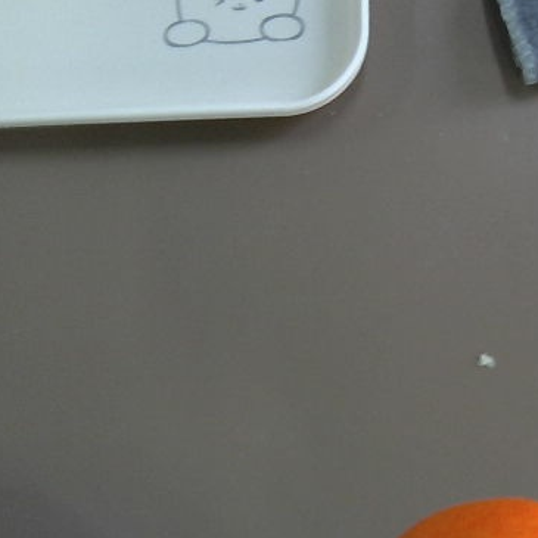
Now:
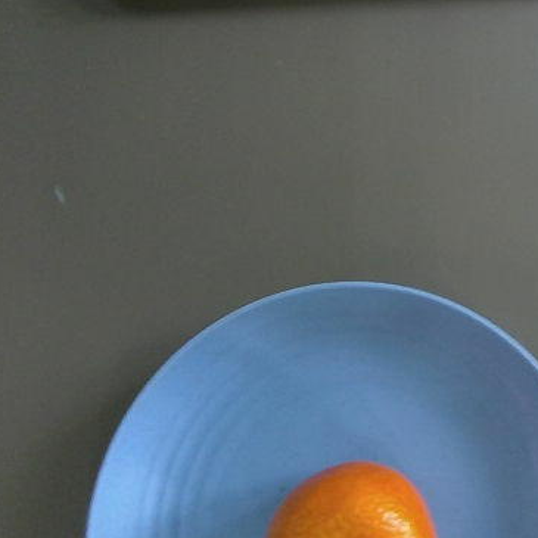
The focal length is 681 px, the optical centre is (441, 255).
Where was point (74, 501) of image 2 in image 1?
out of view
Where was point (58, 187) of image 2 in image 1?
out of view
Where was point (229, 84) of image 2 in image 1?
out of view
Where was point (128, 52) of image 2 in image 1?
out of view
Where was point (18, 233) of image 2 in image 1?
out of view
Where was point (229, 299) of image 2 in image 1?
out of view
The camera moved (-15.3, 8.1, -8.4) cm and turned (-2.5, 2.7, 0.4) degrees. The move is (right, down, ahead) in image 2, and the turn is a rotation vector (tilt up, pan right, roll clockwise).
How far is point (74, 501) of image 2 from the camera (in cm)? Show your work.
Match in image 1: out of view, so can't triangulate
Estimated depth ≈ 33.0 cm
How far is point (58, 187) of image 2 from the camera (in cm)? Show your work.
Match in image 1: out of view, so can't triangulate
Estimated depth ≈ 35.1 cm
